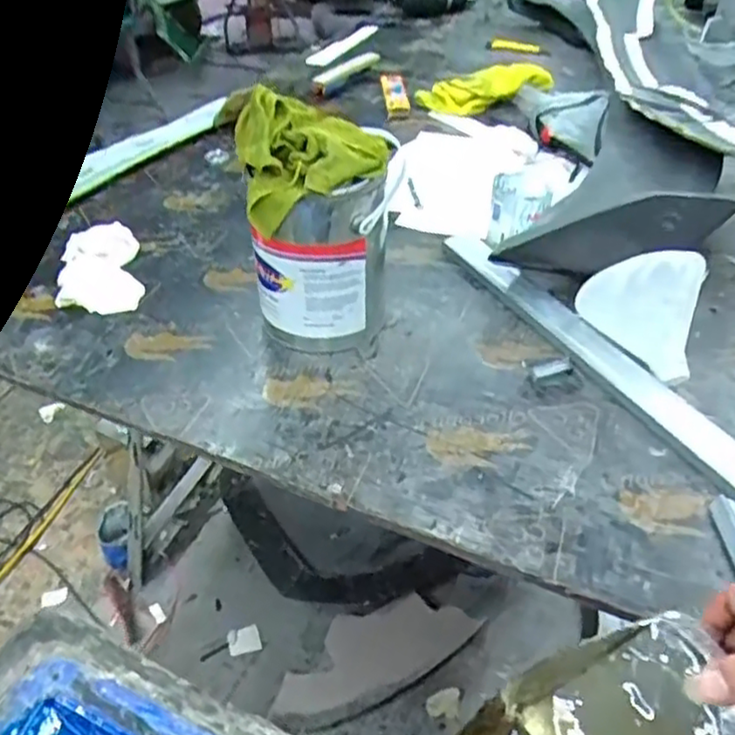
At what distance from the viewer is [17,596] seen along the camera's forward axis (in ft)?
5.088

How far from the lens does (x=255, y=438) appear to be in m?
0.738

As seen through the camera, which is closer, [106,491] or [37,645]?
[37,645]

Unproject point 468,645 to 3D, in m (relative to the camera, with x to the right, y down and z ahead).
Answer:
(0.215, 0.592, 1.456)

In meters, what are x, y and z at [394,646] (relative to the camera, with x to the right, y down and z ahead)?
(0.057, 0.580, 1.421)

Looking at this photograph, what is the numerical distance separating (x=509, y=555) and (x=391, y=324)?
37.6 cm

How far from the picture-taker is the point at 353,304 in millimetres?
823

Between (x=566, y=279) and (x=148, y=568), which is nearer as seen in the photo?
(x=566, y=279)

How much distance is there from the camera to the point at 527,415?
2.492 feet

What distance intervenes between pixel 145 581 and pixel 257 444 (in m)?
1.008

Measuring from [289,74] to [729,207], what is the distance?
150.5cm

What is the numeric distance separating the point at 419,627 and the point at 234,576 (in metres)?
0.452

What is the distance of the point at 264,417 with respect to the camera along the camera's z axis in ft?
2.502

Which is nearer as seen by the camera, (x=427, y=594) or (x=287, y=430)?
(x=287, y=430)

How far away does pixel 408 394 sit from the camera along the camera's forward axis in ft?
2.587

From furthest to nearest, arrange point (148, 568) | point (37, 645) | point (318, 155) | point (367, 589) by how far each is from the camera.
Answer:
point (148, 568)
point (367, 589)
point (318, 155)
point (37, 645)

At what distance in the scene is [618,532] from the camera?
63.4 cm

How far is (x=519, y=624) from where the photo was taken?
1452 millimetres

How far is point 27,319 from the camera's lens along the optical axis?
91.3cm

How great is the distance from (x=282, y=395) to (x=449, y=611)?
87.8 cm

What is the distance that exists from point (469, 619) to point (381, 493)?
918mm

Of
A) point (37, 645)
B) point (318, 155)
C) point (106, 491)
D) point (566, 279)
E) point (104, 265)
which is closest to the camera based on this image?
point (37, 645)

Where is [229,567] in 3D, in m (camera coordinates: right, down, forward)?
(-0.328, 0.475, 1.621)
